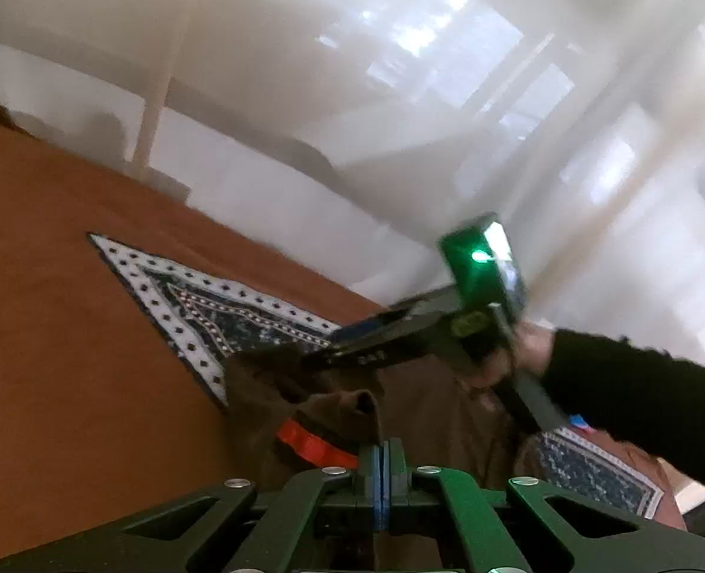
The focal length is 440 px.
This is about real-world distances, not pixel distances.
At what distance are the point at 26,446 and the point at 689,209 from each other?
86.4cm

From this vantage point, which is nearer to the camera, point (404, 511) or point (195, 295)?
point (404, 511)

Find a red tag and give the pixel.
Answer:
(307, 440)

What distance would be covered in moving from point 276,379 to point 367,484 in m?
0.29

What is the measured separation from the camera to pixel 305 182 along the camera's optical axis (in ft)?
1.82

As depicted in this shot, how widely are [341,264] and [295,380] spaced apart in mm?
281

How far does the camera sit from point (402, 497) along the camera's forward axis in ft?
0.29

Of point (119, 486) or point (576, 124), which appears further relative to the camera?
point (576, 124)

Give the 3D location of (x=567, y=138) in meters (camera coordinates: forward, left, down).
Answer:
(0.504, -0.272, -0.198)

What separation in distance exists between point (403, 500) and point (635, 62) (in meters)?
0.59

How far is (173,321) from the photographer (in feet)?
1.34

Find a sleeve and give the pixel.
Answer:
(686,404)

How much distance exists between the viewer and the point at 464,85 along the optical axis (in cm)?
46.8

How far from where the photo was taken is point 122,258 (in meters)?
0.42

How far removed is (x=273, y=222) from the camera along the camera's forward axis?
591mm

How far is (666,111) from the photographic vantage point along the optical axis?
0.46 metres

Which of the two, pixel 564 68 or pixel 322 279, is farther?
pixel 322 279

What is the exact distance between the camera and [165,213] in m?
0.52

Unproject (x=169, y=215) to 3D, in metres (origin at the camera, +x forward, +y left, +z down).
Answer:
(0.523, 0.230, -0.094)
